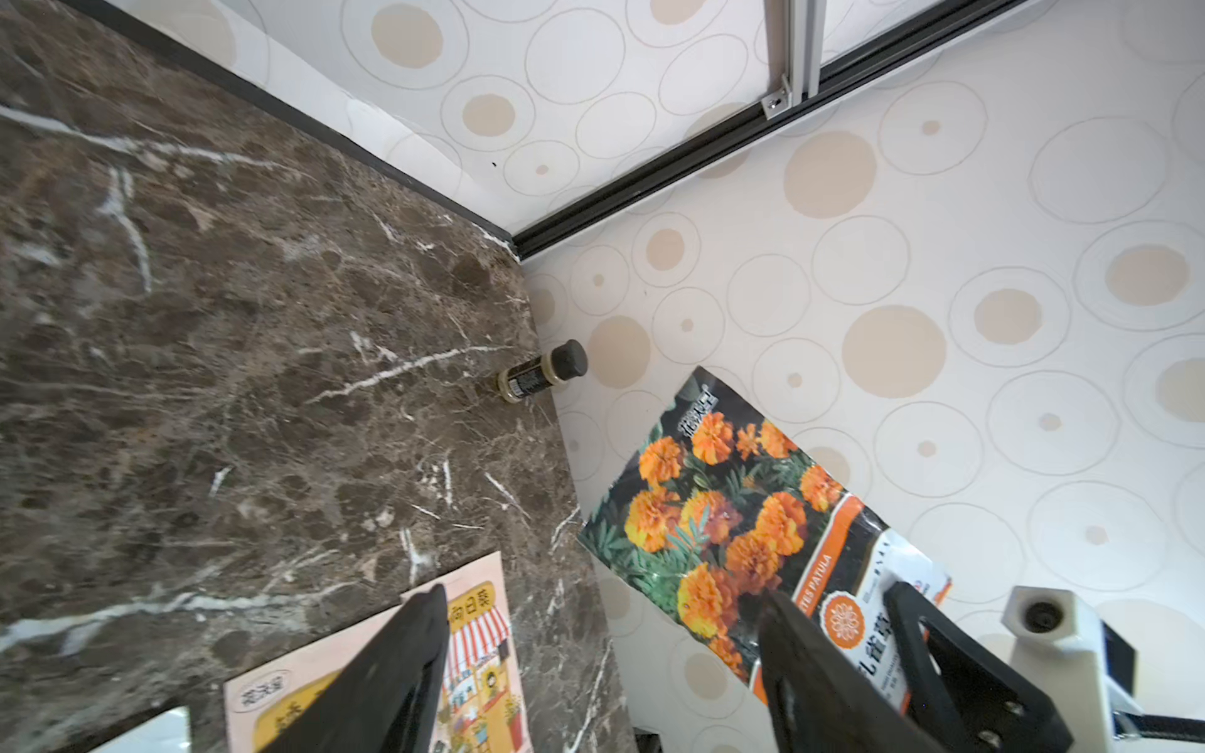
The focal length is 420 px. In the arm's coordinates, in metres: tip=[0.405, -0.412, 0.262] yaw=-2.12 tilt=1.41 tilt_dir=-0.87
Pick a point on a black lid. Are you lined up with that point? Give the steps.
Black lid: pixel (571, 362)
Where the gripper would land if it went straight down: (91, 697)
Offset right in the image ≈ 0.187 m
Offset up in the image ≈ 0.295 m
Image right, in the arm's axes = (cos(yaw), sin(yaw)) = (cos(-2.12), sin(-2.12)) = (-0.522, -0.853)
Image up, in the arm's axes = (-sin(yaw), cos(yaw)) = (0.853, -0.522)
Move = offset right × image right + offset up × image up = 0.187 × (-0.522, -0.853) + 0.295 × (0.853, -0.522) = (0.154, -0.314) m
Target = tip + move = (0.405, -0.412) + (0.154, -0.314) = (0.559, -0.726) m
Length of the move = √(0.154² + (-0.314)²) = 0.350 m
Lined up (within 0.02 m)? 0.350 ≥ 0.02, so no
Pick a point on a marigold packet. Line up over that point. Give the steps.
Marigold packet: pixel (722, 519)
Where the gripper would land if it went straight down: (91, 697)
Offset right in the image ≈ 0.126 m
Offset up in the image ≈ 0.071 m
Image right, in the arm's axes = (cos(yaw), sin(yaw)) = (cos(-2.12), sin(-2.12)) = (-0.522, -0.853)
Image up, in the arm's axes = (-sin(yaw), cos(yaw)) = (0.853, -0.522)
Move = offset right × image right + offset up × image up = 0.126 × (-0.522, -0.853) + 0.071 × (0.853, -0.522) = (-0.005, -0.145) m
Target = tip + move = (0.405, -0.412) + (-0.005, -0.145) = (0.400, -0.557) m
Length of the move = √((-0.005)² + (-0.145)²) = 0.145 m
Lined up before moving (within 0.02 m)? 0.145 ≥ 0.02, so no
